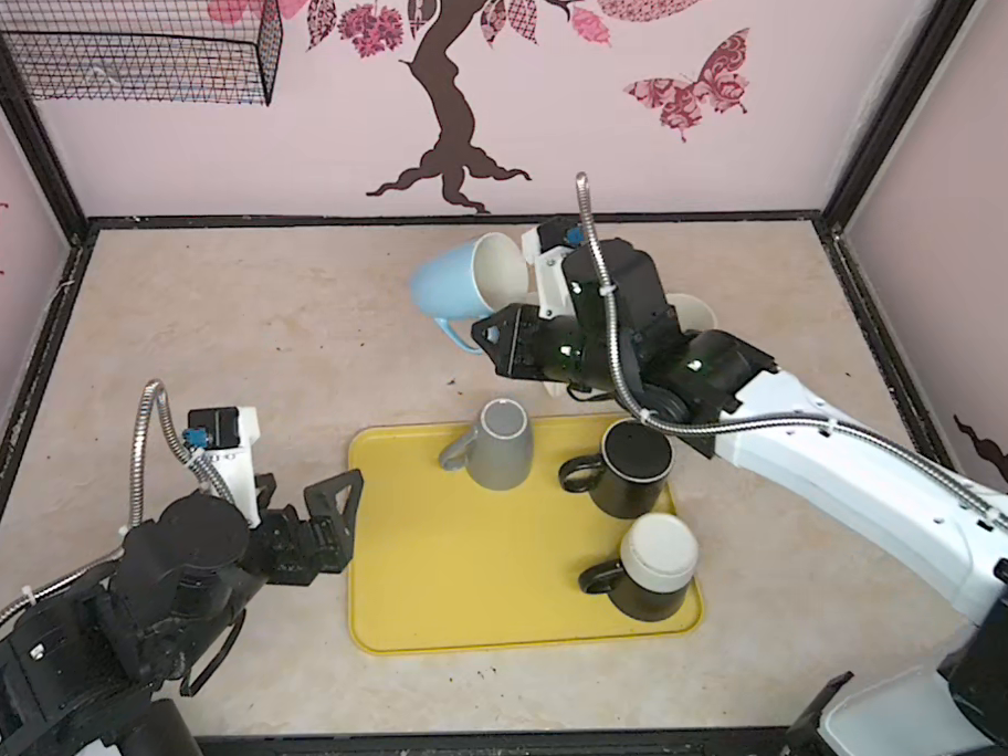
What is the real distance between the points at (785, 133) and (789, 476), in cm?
80.6
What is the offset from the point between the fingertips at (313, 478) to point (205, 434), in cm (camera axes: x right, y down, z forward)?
-6.4, -5.7, -11.1
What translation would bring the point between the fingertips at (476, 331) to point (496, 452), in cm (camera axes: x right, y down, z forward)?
3.2, 14.6, 13.1
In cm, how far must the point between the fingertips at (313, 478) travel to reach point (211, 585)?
21.3
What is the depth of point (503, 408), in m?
0.902
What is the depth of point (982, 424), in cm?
97.3
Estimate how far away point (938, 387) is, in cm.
107.4
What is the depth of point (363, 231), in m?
1.224
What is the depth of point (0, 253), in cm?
106.7
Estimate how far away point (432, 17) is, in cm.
103.3
